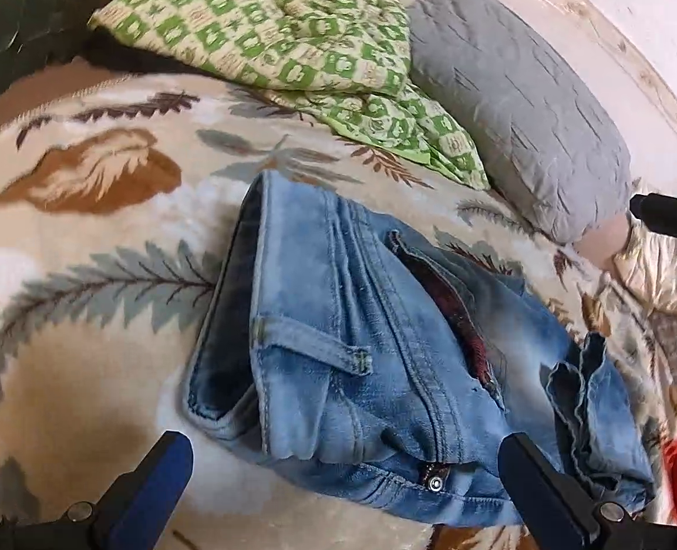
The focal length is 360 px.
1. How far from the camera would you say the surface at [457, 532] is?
0.166 m.
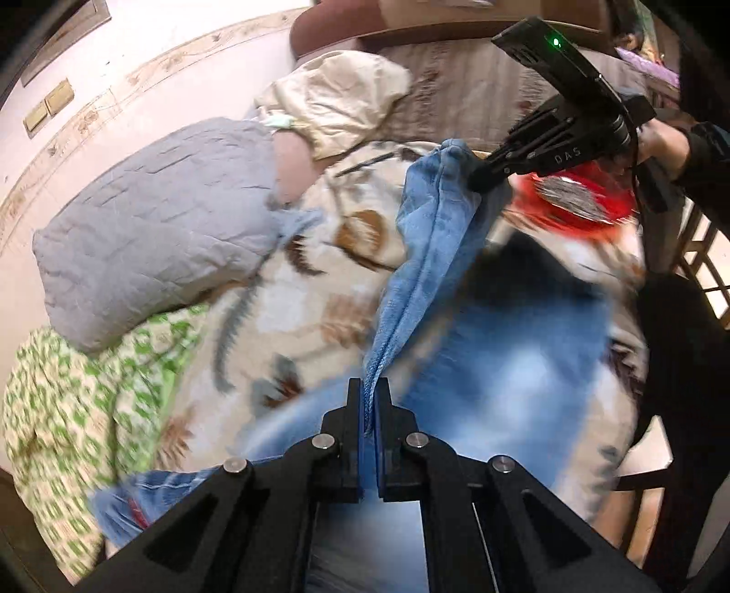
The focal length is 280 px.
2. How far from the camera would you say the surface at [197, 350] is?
0.418 m.
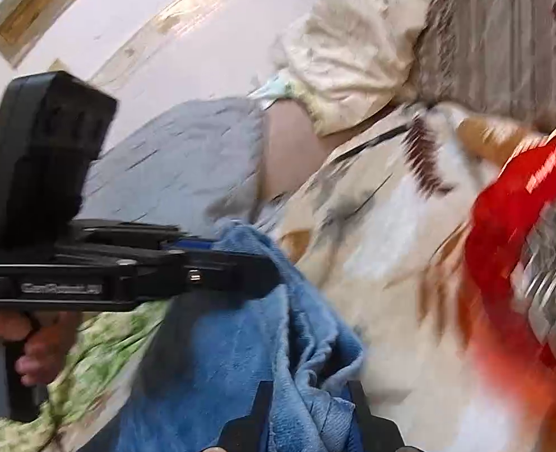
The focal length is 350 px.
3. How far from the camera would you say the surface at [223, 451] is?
0.070 m.
